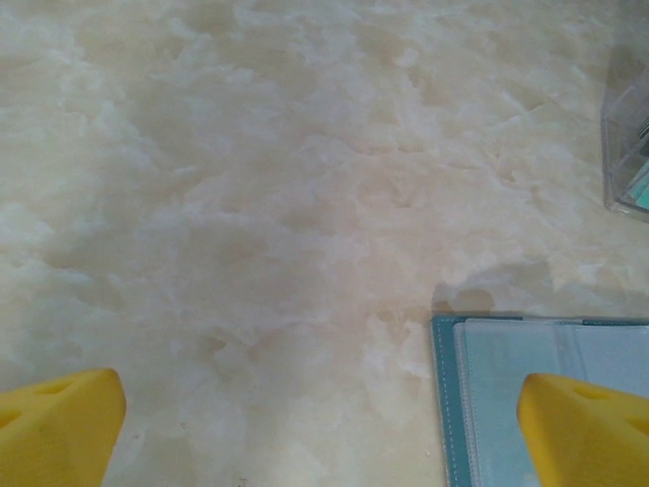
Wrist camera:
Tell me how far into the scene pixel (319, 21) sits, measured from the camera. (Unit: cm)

Relative to the camera, pixel (319, 21) sits at a depth of 31.6cm.

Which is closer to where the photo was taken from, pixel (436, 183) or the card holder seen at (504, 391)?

Looking at pixel (436, 183) and the card holder seen at (504, 391), what sits nearer the lens is the card holder seen at (504, 391).

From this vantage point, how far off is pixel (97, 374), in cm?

The distance between the lens and pixel (97, 374) is 8.6cm.

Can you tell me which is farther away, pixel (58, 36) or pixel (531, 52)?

Comparing pixel (58, 36) with pixel (531, 52), the object at greater depth is pixel (531, 52).

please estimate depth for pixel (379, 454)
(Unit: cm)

Along the camera's viewing axis, pixel (379, 454) is 20.0cm out.

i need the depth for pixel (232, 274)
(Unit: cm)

Pixel (232, 274) sits 22.4cm from the camera.

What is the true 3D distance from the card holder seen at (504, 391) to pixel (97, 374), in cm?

The Euclidean distance from the card holder seen at (504, 391) to pixel (97, 374) measures 20.0cm.

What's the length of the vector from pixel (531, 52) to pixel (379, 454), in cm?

distance from pixel (531, 52) to pixel (379, 454) is roughly 34.8cm

